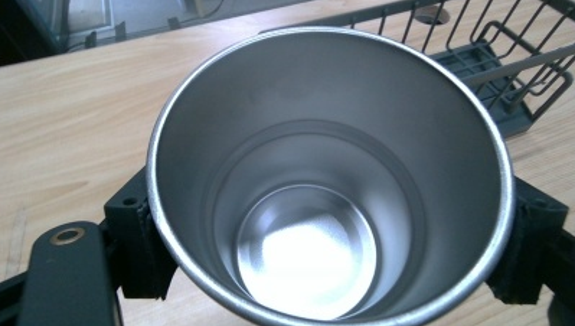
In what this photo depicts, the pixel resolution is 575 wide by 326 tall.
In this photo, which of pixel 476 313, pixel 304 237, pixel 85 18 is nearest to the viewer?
pixel 304 237

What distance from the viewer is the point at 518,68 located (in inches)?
7.84

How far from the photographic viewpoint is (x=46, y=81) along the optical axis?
336mm

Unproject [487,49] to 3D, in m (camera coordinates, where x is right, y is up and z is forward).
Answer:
(0.191, 0.108, 0.297)

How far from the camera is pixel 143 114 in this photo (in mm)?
309

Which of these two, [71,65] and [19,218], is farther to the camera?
[71,65]

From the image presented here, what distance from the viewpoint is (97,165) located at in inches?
10.87

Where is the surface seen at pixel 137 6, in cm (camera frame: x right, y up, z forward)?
(-77.8, 81.3, 159.0)

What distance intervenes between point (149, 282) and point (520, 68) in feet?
0.783

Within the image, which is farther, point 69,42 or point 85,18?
point 85,18

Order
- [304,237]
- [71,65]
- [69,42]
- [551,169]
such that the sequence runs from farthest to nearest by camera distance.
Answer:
[69,42] → [71,65] → [551,169] → [304,237]

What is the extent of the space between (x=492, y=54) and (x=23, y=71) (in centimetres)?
49.3

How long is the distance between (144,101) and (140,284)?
285 millimetres

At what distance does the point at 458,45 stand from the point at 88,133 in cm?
41.5

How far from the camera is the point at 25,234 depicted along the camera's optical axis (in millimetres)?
240

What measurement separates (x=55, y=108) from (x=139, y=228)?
0.328 meters

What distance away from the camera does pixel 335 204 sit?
0.130m

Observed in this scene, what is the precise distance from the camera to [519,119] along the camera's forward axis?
0.930 feet

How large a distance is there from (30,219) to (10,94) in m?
0.167

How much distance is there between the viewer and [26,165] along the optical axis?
0.276m

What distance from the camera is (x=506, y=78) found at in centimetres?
27.8

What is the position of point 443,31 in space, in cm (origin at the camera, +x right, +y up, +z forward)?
(19.1, 16.2, 38.3)

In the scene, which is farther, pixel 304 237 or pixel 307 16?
pixel 307 16
